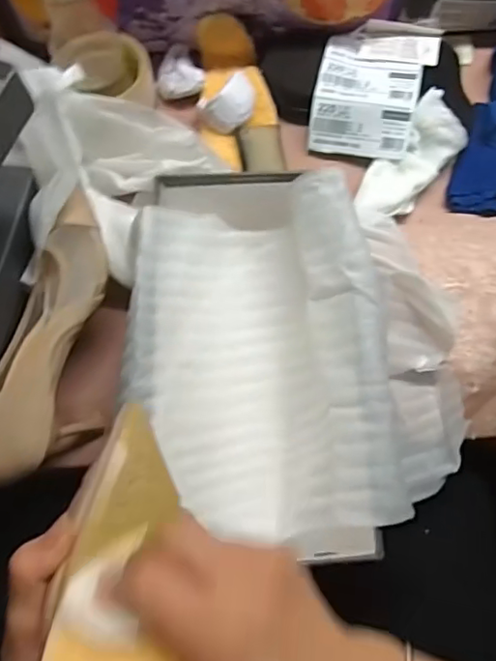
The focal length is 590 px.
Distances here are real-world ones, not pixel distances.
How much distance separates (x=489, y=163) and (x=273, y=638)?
478 mm

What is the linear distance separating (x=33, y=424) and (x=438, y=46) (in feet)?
1.691

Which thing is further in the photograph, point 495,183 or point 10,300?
point 495,183

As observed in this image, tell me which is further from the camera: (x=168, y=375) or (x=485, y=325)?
(x=485, y=325)

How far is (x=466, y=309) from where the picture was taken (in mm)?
538

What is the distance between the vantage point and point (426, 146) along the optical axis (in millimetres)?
550

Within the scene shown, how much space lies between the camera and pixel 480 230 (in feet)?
1.834

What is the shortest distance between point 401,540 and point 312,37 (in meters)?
0.497

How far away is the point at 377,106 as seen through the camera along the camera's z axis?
55.3 centimetres

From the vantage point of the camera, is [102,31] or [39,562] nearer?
[39,562]

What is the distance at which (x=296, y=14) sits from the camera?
0.570 metres

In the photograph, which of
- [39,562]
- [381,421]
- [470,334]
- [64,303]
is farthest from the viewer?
[470,334]

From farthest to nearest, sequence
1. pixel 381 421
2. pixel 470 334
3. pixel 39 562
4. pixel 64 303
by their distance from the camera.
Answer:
pixel 470 334 > pixel 64 303 > pixel 381 421 > pixel 39 562

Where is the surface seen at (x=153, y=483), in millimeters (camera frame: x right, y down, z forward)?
(-50, 80, 337)

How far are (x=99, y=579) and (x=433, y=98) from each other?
1.602ft

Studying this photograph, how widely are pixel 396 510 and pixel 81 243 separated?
12.33 inches

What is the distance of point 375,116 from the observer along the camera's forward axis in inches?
21.87

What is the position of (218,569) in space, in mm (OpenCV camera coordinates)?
(-12, 100, 268)

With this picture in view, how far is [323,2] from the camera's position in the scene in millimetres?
550

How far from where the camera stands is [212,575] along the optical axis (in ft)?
0.872

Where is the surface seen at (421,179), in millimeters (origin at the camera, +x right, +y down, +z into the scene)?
(168, -148, 548)

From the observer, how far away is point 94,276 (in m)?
0.483

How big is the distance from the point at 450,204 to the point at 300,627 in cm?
42.9
